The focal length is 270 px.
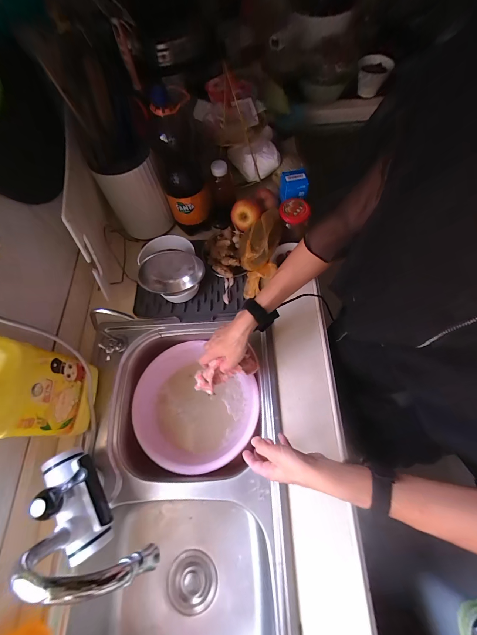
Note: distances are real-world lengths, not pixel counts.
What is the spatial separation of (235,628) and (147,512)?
30.5 centimetres

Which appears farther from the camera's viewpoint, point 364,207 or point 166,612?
point 166,612

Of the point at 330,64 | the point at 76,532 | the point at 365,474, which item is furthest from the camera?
the point at 330,64

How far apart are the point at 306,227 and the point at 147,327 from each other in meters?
0.46

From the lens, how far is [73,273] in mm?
607

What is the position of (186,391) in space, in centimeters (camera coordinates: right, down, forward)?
(-13.7, 19.7, 70.1)

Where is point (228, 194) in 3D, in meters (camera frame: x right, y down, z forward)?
(-0.026, -0.325, 0.702)

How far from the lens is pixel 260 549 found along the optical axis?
0.61 meters

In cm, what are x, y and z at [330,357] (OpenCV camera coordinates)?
(20.7, 9.1, 59.8)

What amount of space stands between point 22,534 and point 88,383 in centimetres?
26.8

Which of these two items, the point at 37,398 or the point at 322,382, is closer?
the point at 37,398

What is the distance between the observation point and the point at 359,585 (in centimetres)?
44.8

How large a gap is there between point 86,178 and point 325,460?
2.305ft

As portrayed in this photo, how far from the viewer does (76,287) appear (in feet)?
2.02

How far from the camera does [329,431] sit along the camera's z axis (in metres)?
0.54

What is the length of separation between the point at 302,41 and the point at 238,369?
1.08 metres

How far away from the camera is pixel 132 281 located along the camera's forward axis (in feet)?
2.24

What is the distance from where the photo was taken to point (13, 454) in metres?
0.50

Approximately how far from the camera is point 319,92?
0.92 metres

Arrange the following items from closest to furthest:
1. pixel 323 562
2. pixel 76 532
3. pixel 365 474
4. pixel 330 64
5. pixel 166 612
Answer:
pixel 365 474
pixel 76 532
pixel 323 562
pixel 166 612
pixel 330 64

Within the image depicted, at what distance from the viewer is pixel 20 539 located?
1.525ft
